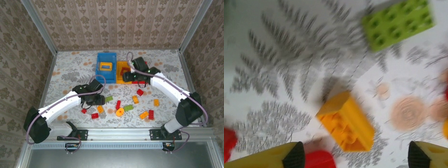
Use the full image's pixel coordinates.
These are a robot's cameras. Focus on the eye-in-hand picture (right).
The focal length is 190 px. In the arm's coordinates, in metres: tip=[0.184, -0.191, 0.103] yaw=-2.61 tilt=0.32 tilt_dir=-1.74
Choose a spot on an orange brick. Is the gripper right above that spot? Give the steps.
Orange brick: at (345, 121)
Spot straight below the gripper: (340, 111)
Gap right in the picture ≈ 0.004 m
Gap up in the picture ≈ -0.008 m
Picture right, in the arm's axes = (cos(yaw), sin(yaw)) = (cos(-2.61), sin(-2.61)) = (-0.862, -0.507)
Picture up, in the arm's axes = (-sin(yaw), cos(yaw)) = (0.507, -0.862)
Move = gap right × picture right + gap up × picture up = 0.004 × (-0.862, -0.507) + (-0.008) × (0.507, -0.862) = (-0.008, 0.005) m
Goal = tip + move = (0.184, -0.191) + (-0.008, 0.005) = (0.176, -0.186) m
Distance to move = √((-0.008)² + 0.005²) = 0.009 m
Lined up (within 0.02 m)? 0.009 < 0.02, so yes
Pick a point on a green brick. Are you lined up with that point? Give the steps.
Green brick: at (398, 20)
Spot straight below the gripper: (340, 111)
Gap right in the picture ≈ 0.057 m
Gap up in the picture ≈ 0.072 m
Picture right, in the arm's axes = (cos(yaw), sin(yaw)) = (cos(-2.61), sin(-2.61)) = (-0.862, -0.507)
Picture up, in the arm's axes = (-sin(yaw), cos(yaw)) = (0.507, -0.862)
Move = gap right × picture right + gap up × picture up = 0.057 × (-0.862, -0.507) + 0.072 × (0.507, -0.862) = (-0.013, -0.091) m
Goal = tip + move = (0.184, -0.191) + (-0.013, -0.091) = (0.171, -0.282) m
Distance to move = √((-0.013)² + (-0.091)²) = 0.092 m
Lined up (within 0.02 m)? 0.092 ≥ 0.02, so no
